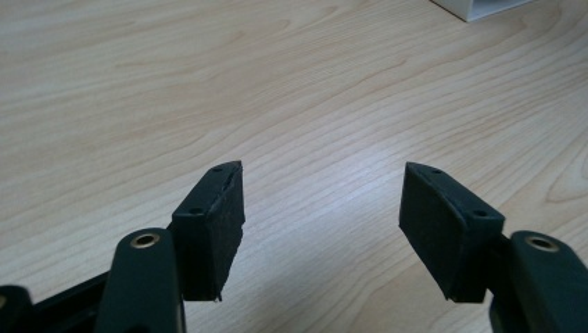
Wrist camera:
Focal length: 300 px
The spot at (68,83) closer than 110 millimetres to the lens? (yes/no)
no
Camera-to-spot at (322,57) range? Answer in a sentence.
The range from the camera to the spot at (322,57) is 225 millimetres.
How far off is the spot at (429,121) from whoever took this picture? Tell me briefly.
The spot at (429,121) sits 187 millimetres from the camera.
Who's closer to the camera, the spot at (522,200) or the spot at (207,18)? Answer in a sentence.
In this photo, of the spot at (522,200) and the spot at (207,18), the one closer to the camera is the spot at (522,200).
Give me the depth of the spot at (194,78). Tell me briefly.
The depth at the spot at (194,78) is 209 millimetres.
